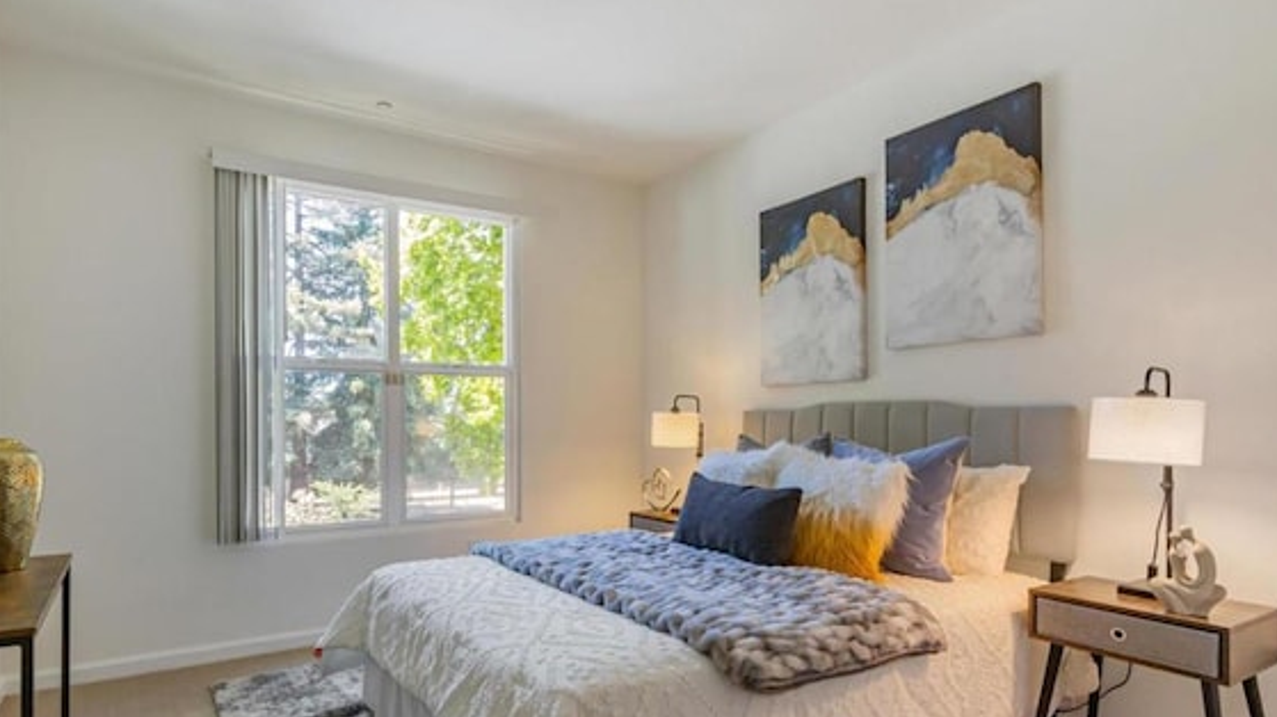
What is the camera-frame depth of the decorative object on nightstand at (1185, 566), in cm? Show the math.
Opposite edges: (1188, 527), (1188, 616)
Real span across the line of sight ≈ 24.8 cm
Span in the image = 616 − 527 = 89 px
Focal length ≈ 720 px
Depth = focal length × real span / span in the image = 720 × 24.8 / 89 = 200.6 cm
